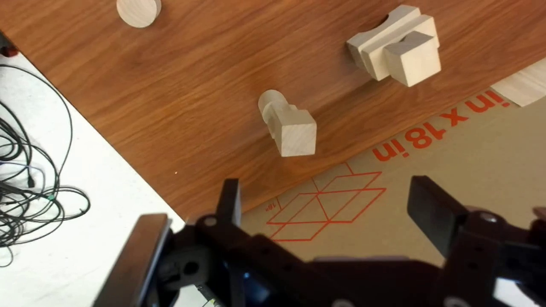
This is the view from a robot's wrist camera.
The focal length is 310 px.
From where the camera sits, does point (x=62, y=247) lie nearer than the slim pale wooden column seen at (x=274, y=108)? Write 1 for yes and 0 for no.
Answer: 0
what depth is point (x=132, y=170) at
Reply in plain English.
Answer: 46.3 inches from the camera.
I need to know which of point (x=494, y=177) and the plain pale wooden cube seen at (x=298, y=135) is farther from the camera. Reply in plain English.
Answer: Point (x=494, y=177) is more distant.
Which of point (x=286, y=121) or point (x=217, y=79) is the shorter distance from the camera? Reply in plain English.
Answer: Looks like point (x=286, y=121).
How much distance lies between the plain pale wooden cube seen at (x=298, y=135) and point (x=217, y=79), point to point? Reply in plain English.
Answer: About 4.4 inches apart.
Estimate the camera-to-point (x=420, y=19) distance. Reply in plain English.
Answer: That's 10.5 inches.
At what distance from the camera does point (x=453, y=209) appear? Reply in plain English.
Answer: Maybe 5.0 inches.
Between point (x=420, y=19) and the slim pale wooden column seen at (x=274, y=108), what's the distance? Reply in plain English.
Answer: Approximately 5.7 inches.
